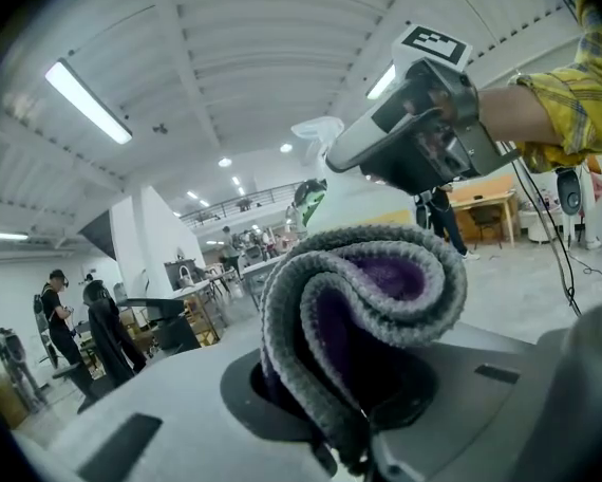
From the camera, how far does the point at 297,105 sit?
6.750ft

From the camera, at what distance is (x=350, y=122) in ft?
9.09

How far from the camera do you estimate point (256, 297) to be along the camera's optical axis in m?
2.35

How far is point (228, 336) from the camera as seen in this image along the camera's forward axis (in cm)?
189.5

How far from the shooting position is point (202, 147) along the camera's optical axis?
2.22 m

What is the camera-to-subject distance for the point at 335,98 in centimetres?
202.5

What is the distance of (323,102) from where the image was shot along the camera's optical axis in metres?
2.08

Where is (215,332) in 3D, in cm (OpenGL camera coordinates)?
(-117.6, -121.8, -189.1)

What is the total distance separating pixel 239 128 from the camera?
7.305 feet

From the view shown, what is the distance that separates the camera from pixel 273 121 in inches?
90.59

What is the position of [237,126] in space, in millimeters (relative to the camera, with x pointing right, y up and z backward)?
(-1039, 1787, -2162)

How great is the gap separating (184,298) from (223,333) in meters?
0.73

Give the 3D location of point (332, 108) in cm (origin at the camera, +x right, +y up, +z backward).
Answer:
(45.8, 221.9, -219.4)
